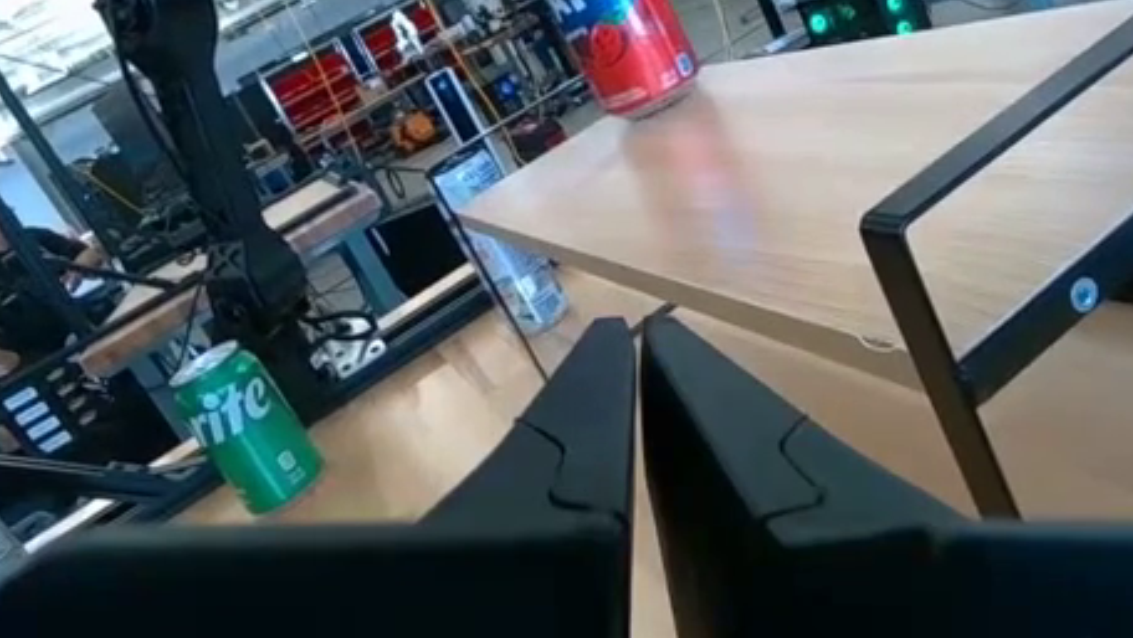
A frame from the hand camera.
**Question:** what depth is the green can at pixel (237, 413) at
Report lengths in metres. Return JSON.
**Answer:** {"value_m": 0.572}

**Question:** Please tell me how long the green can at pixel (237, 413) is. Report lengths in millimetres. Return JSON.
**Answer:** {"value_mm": 123}

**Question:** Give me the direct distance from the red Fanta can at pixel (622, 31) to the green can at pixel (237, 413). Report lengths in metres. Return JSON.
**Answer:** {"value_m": 0.376}

